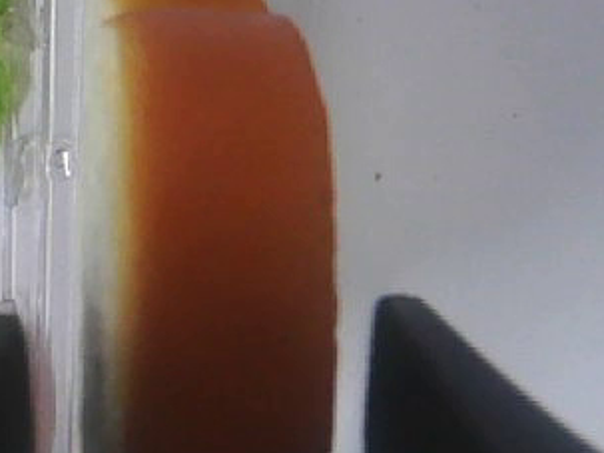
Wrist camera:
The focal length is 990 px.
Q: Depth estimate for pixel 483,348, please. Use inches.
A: approximately 8.5 inches
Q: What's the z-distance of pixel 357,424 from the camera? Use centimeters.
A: approximately 23.4 centimeters
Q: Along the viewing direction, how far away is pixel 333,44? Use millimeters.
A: approximately 207 millimeters
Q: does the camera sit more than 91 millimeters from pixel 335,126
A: yes
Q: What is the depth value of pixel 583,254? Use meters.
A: approximately 0.202 meters
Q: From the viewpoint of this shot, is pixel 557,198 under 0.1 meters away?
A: no
